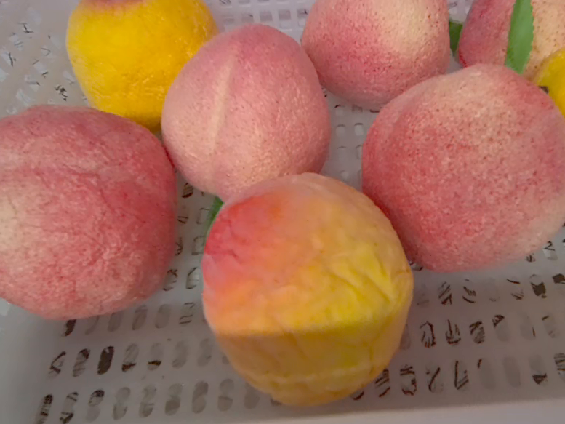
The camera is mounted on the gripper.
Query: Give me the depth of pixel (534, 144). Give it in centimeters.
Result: Pixel (534, 144) is at a depth of 14.0 centimeters.
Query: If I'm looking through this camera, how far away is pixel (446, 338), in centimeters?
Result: Pixel (446, 338) is at a depth of 18.4 centimeters.
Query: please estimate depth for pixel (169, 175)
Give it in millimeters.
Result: Pixel (169, 175) lies at roughly 202 millimeters from the camera.
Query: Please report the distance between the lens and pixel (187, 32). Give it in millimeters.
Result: Relative to the camera, pixel (187, 32) sits at a depth of 235 millimeters.
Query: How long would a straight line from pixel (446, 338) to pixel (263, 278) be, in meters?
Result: Pixel (263, 278) lies at a distance from pixel (446, 338) of about 0.088 meters.
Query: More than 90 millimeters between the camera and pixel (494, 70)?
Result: yep
